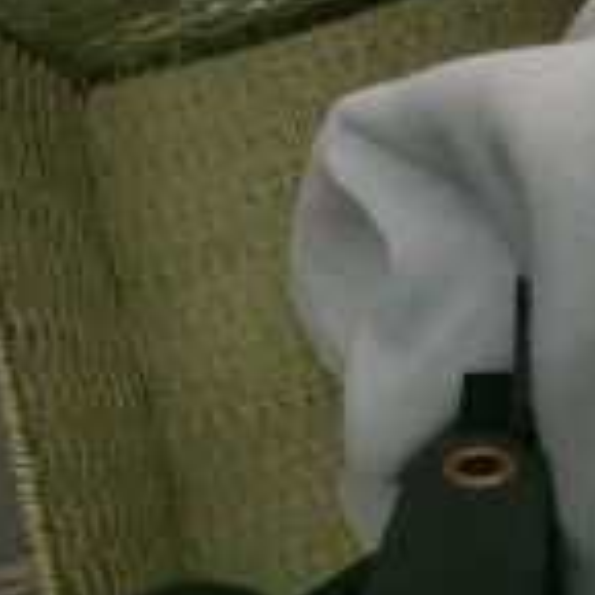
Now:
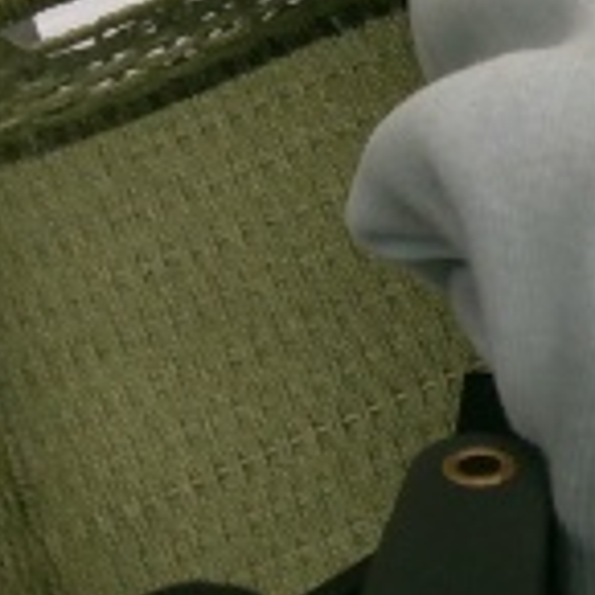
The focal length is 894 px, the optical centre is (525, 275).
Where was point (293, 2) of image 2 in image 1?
out of view
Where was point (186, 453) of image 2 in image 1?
[301, 363]
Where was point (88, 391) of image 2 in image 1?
[214, 295]
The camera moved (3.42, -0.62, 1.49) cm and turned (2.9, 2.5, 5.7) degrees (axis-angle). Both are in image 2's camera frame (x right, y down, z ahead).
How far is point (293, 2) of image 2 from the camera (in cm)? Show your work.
Match in image 1: out of view, so can't triangulate
Depth ~ 39.9 cm
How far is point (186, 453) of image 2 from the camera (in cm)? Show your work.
Match in image 1: (301, 363)
Lens distortion: small
Without the rotation = (301, 363) rotated by (-2.9, -2.5, -5.7) degrees = (270, 434)
Shift in x = 270 - 186 = 84 px
Pixels from centre = 270 - 525 = -255 px
Depth = (focal length * move right - pixels from centre * move ahead) / shift = (894 * 3.42 - (-255) * 1.49) / 84 = (3057.48 - (-379.95)) / 84 = 3437.43 / 84 = 40.9 cm
